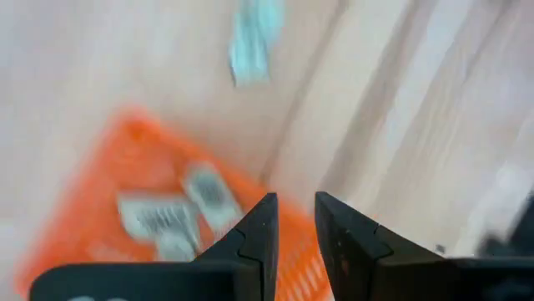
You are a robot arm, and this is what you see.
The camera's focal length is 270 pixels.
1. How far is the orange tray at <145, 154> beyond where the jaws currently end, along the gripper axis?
approximately 8 cm
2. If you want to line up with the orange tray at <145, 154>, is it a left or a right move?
left
